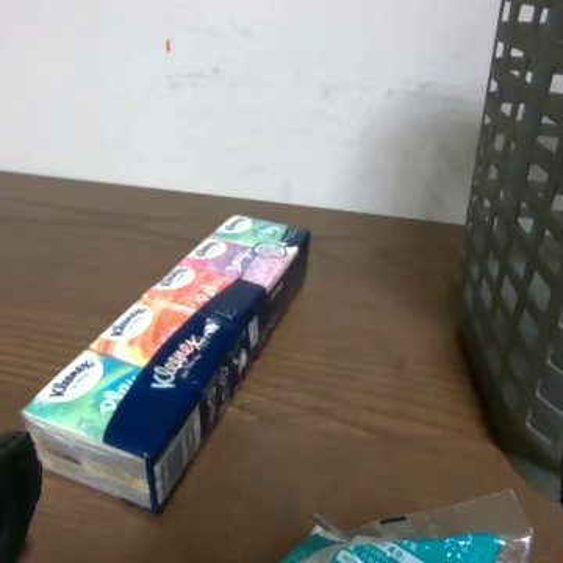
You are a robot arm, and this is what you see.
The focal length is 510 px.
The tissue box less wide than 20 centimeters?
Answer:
Yes
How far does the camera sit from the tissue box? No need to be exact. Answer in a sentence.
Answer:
Seen from the camera, the tissue box lies at a depth of 25 centimeters.
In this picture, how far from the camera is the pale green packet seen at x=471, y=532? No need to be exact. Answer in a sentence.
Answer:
The distance from the camera to the pale green packet seen at x=471, y=532 comes out to 18 centimeters.
